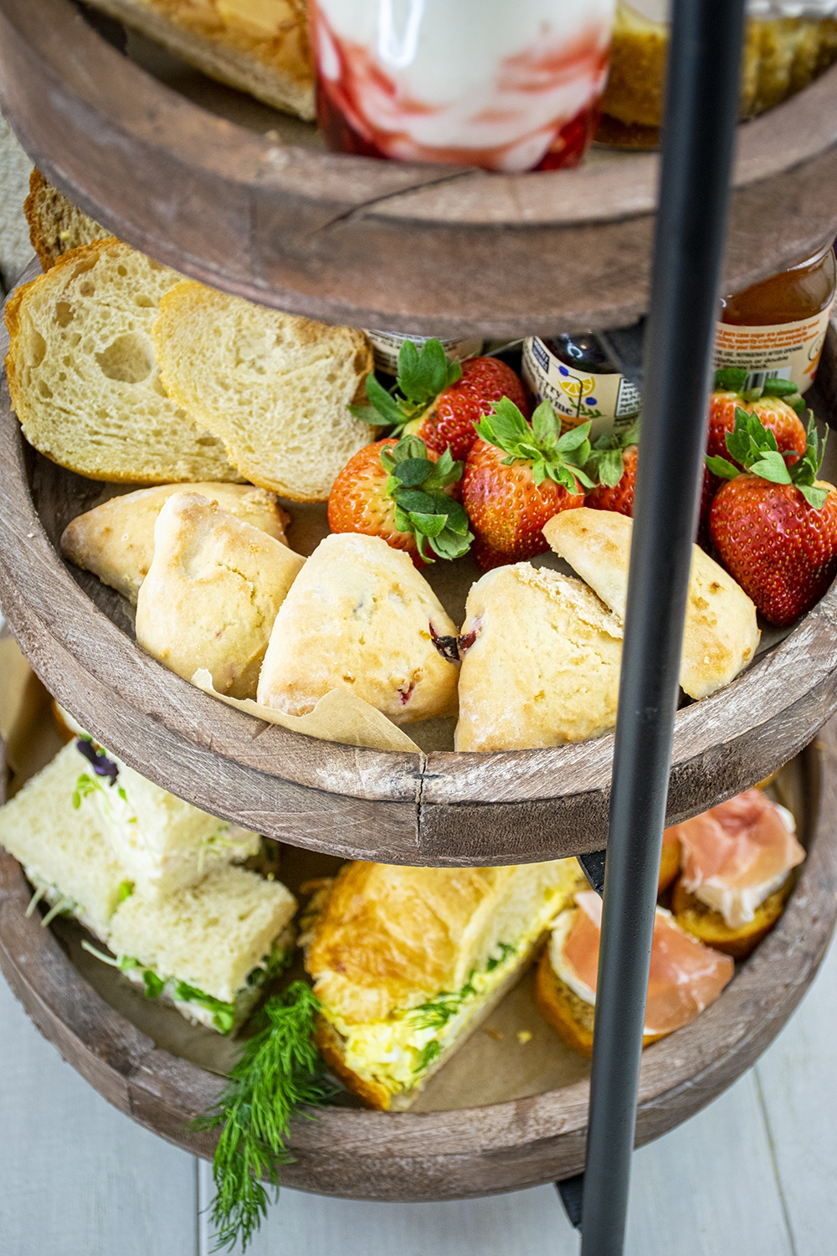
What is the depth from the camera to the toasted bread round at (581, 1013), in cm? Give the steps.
Edges: (545, 947), (661, 1038)
True span across the view ≈ 5.4 cm
Apparent span = √((661 - 545)² + (1038 - 947)²) = 147 px
Focal length ≈ 2960 px
Depth = focal length × true span / apparent span = 2960 × 5.4 / 147 = 108.7 cm
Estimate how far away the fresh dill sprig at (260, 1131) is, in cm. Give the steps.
Edges: (319, 1006), (209, 1220)
True span across the view ≈ 8.4 cm
Apparent span = √((319 - 209)² + (1220 - 1006)²) = 241 px
Depth = focal length × true span / apparent span = 2960 × 8.4 / 241 = 103.2 cm
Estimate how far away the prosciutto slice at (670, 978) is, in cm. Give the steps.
Edges: (575, 896), (716, 996)
True span across the view ≈ 6.3 cm
Apparent span = √((716 - 575)² + (996 - 896)²) = 173 px
Depth = focal length × true span / apparent span = 2960 × 6.3 / 173 = 107.8 cm
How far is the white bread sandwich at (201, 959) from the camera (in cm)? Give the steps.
Edges: (113, 915), (257, 999)
True span across the view ≈ 6.1 cm
Apparent span = √((257 - 113)² + (999 - 915)²) = 167 px
Depth = focal length × true span / apparent span = 2960 × 6.1 / 167 = 108.1 cm
